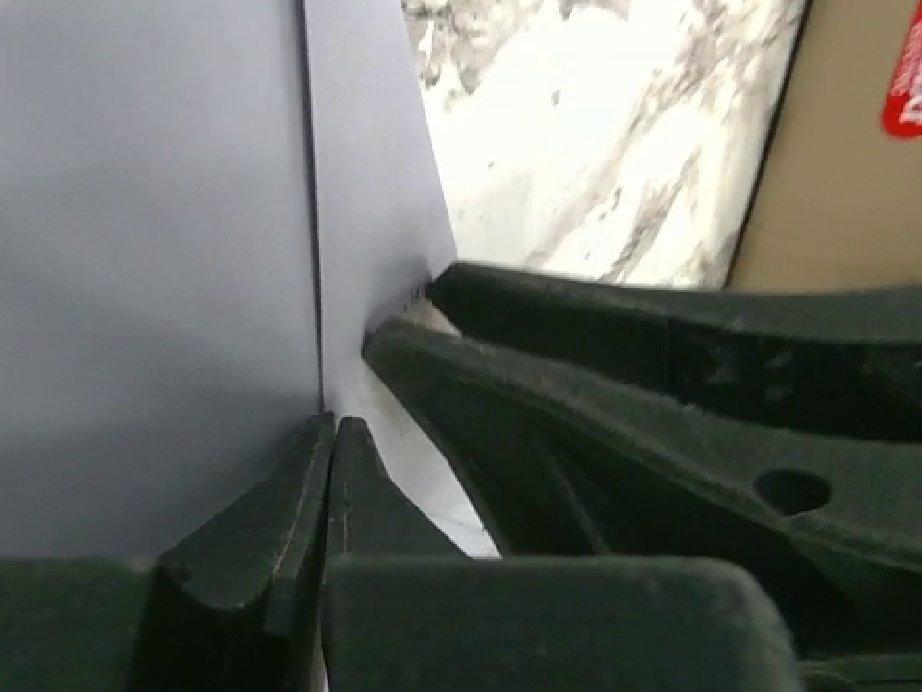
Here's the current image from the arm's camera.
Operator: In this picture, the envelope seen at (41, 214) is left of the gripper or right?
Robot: left
